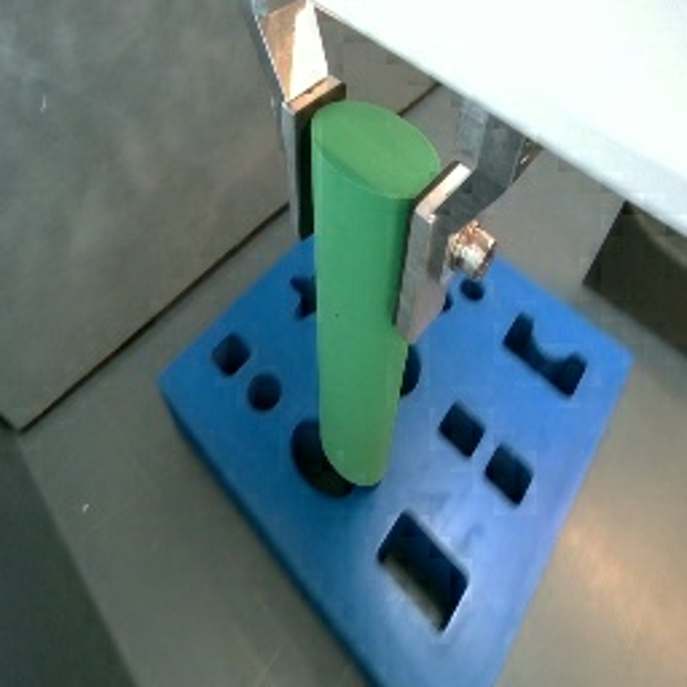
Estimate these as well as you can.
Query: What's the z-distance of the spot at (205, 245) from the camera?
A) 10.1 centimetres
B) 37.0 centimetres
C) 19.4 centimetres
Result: B
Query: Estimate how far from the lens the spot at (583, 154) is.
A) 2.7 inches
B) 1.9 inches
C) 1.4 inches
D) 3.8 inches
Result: A
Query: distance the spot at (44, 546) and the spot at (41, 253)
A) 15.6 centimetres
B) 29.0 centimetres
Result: A
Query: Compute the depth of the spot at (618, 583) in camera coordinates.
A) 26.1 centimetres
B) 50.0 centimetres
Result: A
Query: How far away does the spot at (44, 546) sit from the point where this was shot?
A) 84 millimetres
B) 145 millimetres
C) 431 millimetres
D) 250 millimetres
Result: D
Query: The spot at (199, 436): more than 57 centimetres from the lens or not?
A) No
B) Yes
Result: A
